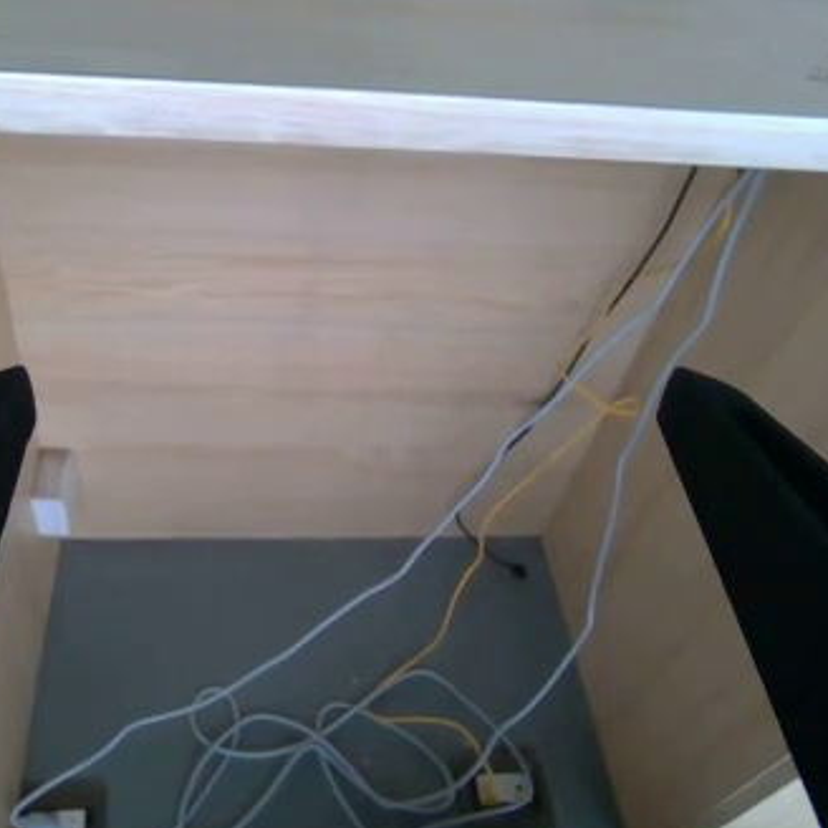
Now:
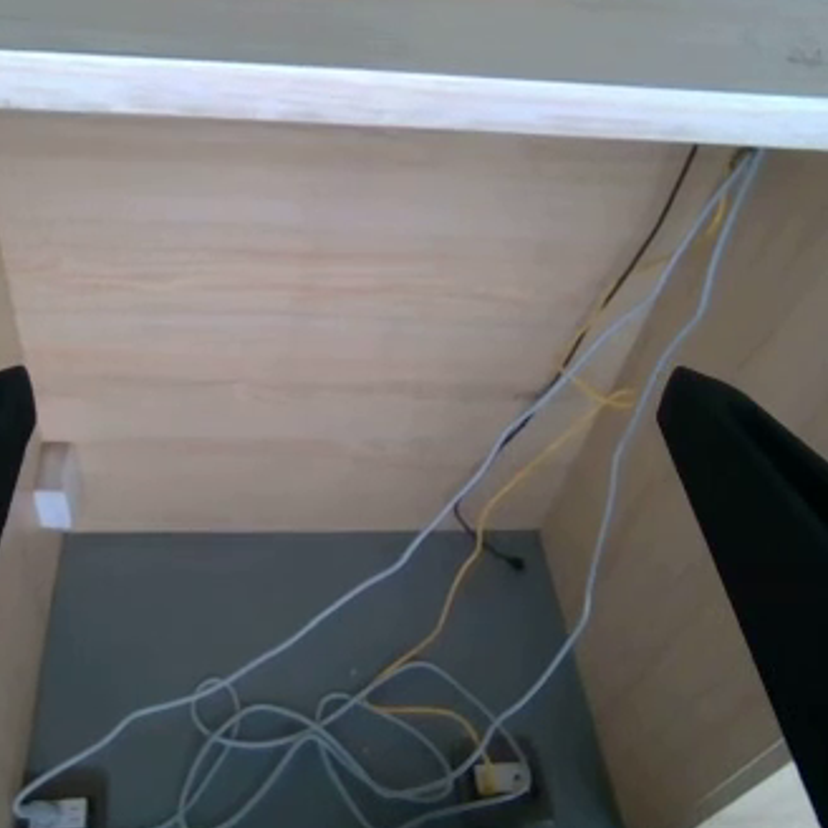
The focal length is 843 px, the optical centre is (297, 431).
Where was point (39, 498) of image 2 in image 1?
[36, 505]
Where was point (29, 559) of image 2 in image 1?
[26, 566]
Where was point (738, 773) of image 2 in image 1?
[752, 782]
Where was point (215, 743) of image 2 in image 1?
[215, 753]
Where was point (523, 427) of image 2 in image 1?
[526, 435]
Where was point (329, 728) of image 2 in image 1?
[330, 737]
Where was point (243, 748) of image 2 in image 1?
[243, 758]
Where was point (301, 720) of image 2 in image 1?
[302, 730]
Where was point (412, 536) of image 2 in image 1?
[416, 543]
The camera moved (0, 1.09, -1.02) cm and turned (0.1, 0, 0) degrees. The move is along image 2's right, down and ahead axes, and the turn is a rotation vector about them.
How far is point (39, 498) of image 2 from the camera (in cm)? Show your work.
In image 1: (36, 505)
Lens distortion: small
With the camera's turn undone = (36, 505) rotated by (-0.1, 0, 0) degrees = (36, 506)
Disparity in y = 506 − 498 = 8 px, too small to triangulate
Depth by eye ≈ 103.1 cm
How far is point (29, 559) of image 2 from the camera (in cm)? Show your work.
In image 1: (26, 566)
Lens distortion: small
With the camera's turn undone = (26, 566) rotated by (-0.1, 0, 0) degrees = (26, 568)
Disparity in y = 568 − 559 = 9 px, too small to triangulate
Depth by eye ≈ 101.7 cm
